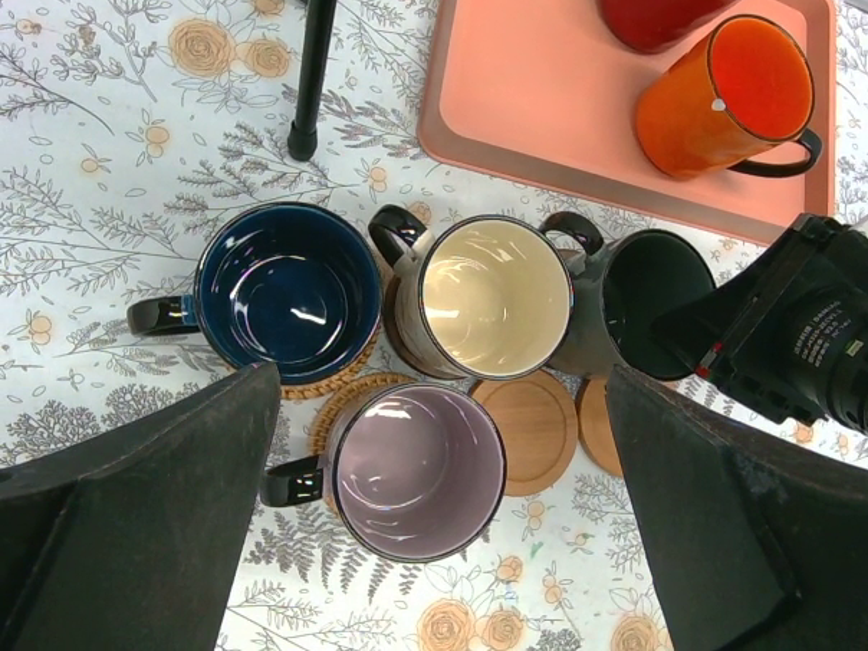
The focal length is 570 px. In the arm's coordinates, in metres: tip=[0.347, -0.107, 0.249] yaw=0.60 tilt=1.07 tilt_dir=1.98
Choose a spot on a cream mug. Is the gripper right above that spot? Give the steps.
Cream mug: pixel (483, 295)
Where the gripper would land: (330, 392)
Error right in the picture ≈ 0.098 m
Error up in the picture ≈ 0.067 m
Picture right, in the arm's axes = (cos(yaw), sin(yaw)) = (cos(0.60), sin(0.60)) = (0.825, 0.565)
Picture up, in the arm's axes = (-sin(yaw), cos(yaw)) = (-0.565, 0.825)
Move = error right × picture right + error up × picture up = 0.098 × (0.825, 0.565) + 0.067 × (-0.565, 0.825) = (0.043, 0.111) m
Target = tip + move = (0.347, -0.107) + (0.043, 0.111) = (0.390, 0.004) m
Length of the move = √(0.043² + 0.111²) = 0.119 m
Lined up (within 0.02 m)? 0.119 ≥ 0.02, so no
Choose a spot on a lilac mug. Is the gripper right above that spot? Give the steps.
Lilac mug: pixel (413, 470)
Where the gripper would land: (330, 392)
Error right in the picture ≈ 0.053 m
Error up in the picture ≈ -0.048 m
Picture right, in the arm's axes = (cos(yaw), sin(yaw)) = (cos(0.60), sin(0.60)) = (0.825, 0.565)
Picture up, in the arm's axes = (-sin(yaw), cos(yaw)) = (-0.565, 0.825)
Move = error right × picture right + error up × picture up = 0.053 × (0.825, 0.565) + (-0.048) × (-0.565, 0.825) = (0.071, -0.010) m
Target = tip + move = (0.347, -0.107) + (0.071, -0.010) = (0.418, -0.117) m
Length of the move = √(0.071² + (-0.010)²) = 0.072 m
Lined up (within 0.02 m)? 0.072 ≥ 0.02, so no
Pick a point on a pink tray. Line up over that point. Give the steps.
Pink tray: pixel (532, 91)
Where the gripper would land: (330, 392)
Error right in the picture ≈ 0.135 m
Error up in the picture ≈ 0.220 m
Picture right, in the arm's axes = (cos(yaw), sin(yaw)) = (cos(0.60), sin(0.60)) = (0.825, 0.565)
Picture up, in the arm's axes = (-sin(yaw), cos(yaw)) = (-0.565, 0.825)
Move = error right × picture right + error up × picture up = 0.135 × (0.825, 0.565) + 0.220 × (-0.565, 0.825) = (-0.013, 0.258) m
Target = tip + move = (0.347, -0.107) + (-0.013, 0.258) = (0.334, 0.151) m
Length of the move = √((-0.013)² + 0.258²) = 0.258 m
Lined up before the move (within 0.02 m)? 0.258 ≥ 0.02, so no
